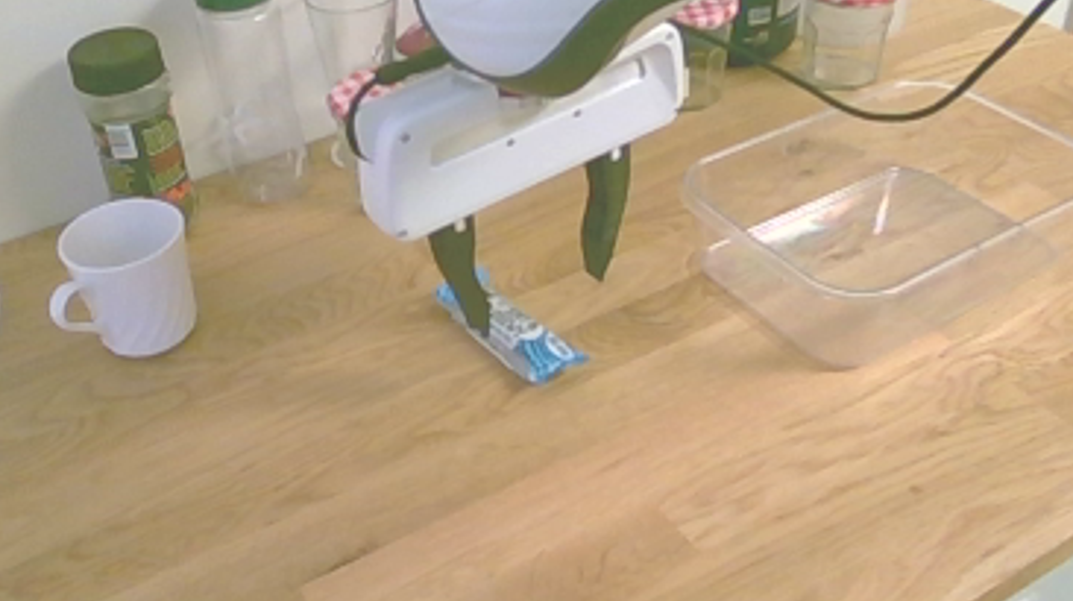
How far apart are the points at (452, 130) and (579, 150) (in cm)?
8.8
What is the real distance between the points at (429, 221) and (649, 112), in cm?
14.9
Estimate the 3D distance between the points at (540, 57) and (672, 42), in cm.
22.7
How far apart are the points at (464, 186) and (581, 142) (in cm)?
7.7
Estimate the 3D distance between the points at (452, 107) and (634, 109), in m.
0.12
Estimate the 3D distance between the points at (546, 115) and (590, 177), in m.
0.07
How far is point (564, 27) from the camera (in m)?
0.42
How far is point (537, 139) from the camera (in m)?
0.63
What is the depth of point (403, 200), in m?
0.60
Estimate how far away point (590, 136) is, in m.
0.65
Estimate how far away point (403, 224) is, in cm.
60.6
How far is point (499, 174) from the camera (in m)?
0.62
